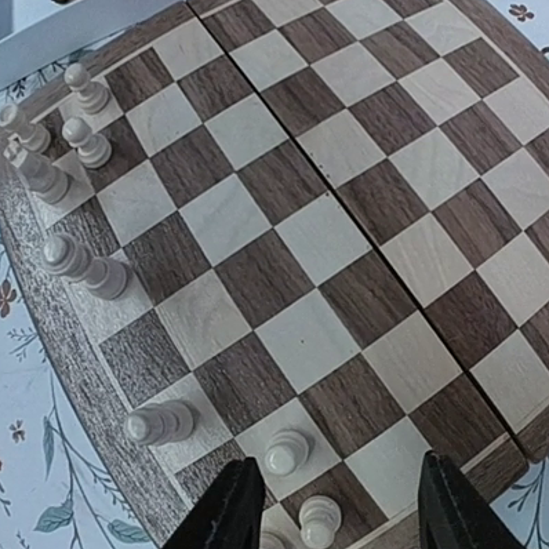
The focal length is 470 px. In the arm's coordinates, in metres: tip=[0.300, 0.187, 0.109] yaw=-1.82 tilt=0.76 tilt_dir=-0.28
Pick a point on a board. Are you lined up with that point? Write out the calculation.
Board: at (395, 247)
Where the gripper would land, going straight down: (331, 440)
Error right in the picture ≈ 0.027 m
Error up in the picture ≈ 0.075 m
Picture right, in the arm's axes = (cos(yaw), sin(yaw)) = (cos(-1.82), sin(-1.82)) = (-0.247, -0.969)
Picture up, in the arm's axes = (-sin(yaw), cos(yaw)) = (0.969, -0.247)
Move = error right × picture right + error up × picture up = 0.027 × (-0.247, -0.969) + 0.075 × (0.969, -0.247) = (0.066, -0.045) m
New position = tip + move = (0.300, 0.187) + (0.066, -0.045) = (0.366, 0.142) m
Distance to move = √(0.066² + (-0.045)²) = 0.080 m
Lined up (within 0.02 m)? 0.080 ≥ 0.02, so no
